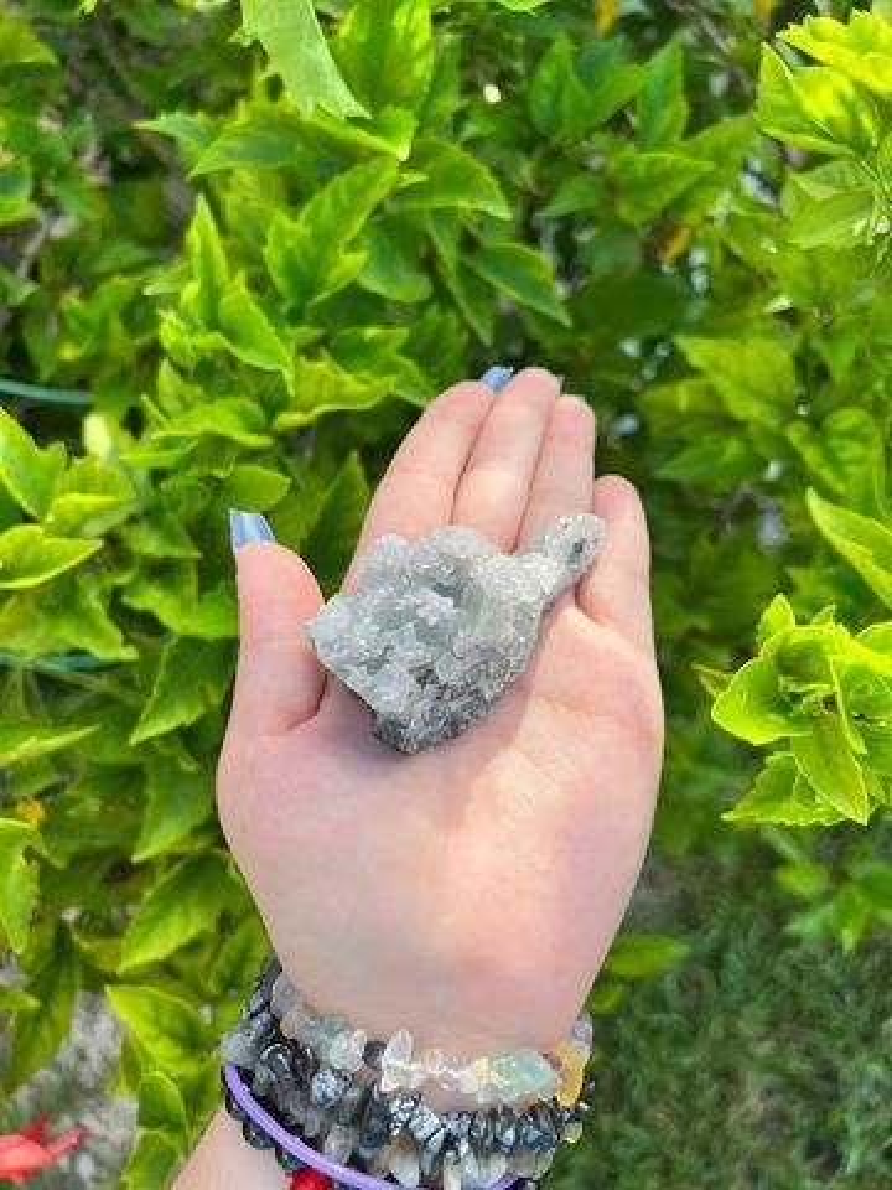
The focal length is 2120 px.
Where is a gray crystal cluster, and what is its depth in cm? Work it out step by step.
Position in the image: (444, 623)
Opposite edges: (350, 687), (600, 521)
Apparent span = √((600 − 350)² + (687 − 521)²) = 300 px
Actual span ≈ 6.0 cm
Distance from the camera = focal length × actual span / apparent span = 2120 × 6.0 / 300 = 42.4 cm
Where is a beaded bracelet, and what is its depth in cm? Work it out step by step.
Position in the image: (429, 1062)
Opposite edges: (246, 1015), (581, 1084)
Apparent span = √((581 − 246)² + (1084 − 1015)²) = 342 px
Actual span ≈ 6.7 cm
Distance from the camera = focal length × actual span / apparent span = 2120 × 6.7 / 342 = 41.5 cm
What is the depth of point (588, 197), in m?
0.51
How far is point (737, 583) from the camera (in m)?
0.58
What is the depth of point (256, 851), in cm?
42.5
